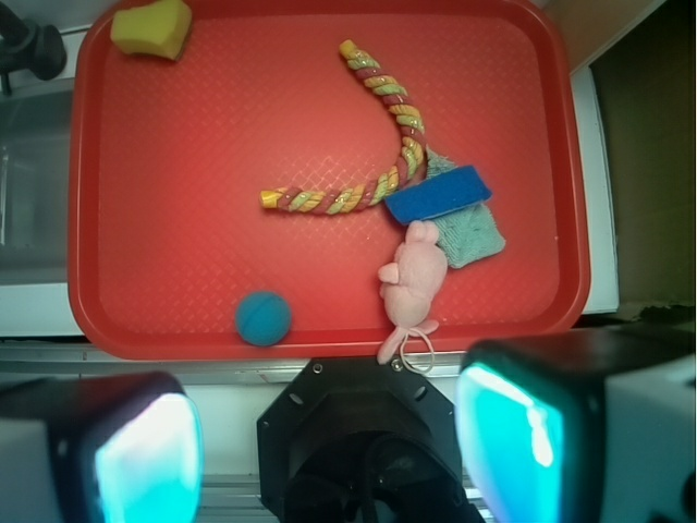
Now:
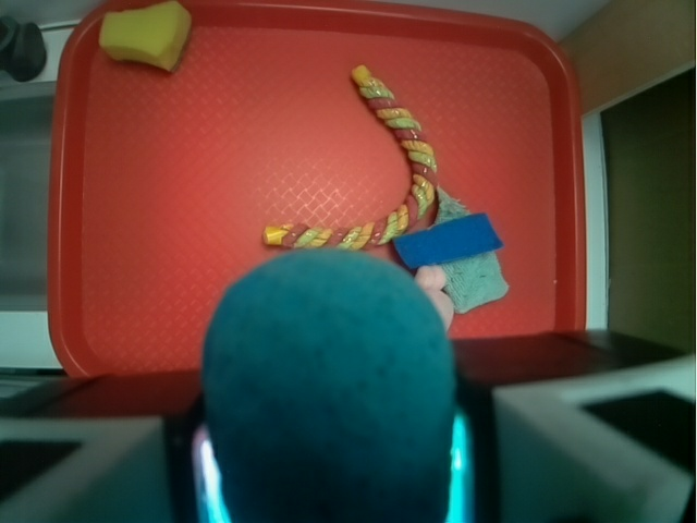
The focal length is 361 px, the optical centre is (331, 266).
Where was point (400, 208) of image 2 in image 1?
[390, 169]
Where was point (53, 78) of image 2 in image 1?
[72, 75]
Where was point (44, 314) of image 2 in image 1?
[65, 285]
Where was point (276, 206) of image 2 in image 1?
[272, 174]
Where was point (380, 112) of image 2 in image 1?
[367, 81]
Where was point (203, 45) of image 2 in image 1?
[202, 35]
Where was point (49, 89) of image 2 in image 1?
[69, 85]
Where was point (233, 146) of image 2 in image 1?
[232, 122]
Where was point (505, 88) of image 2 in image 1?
[491, 53]
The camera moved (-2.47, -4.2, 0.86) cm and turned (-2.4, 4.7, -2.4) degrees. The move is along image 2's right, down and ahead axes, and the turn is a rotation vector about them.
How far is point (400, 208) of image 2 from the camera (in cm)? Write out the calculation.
Same point in image 1: (390, 169)
Lens distortion: small
Without the rotation = (390, 169) rotated by (2.4, -4.7, 2.4) degrees = (365, 156)
Disparity in y = 156 - 208 = -52 px
Pixels from centre = 156 - 266 = -110 px
Depth = (focal length * move down - pixels from centre * move ahead) / disparity = (361 * (-4.2) - (-110) * 0.86) / (-52) = (-1516.2 - (-94.6)) / (-52) = -1421.6 / (-52) = 27.3 cm
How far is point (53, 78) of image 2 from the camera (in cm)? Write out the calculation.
Same point in image 1: (72, 75)
Lens distortion: too large to triangulate
Estimated depth ~ 25.0 cm
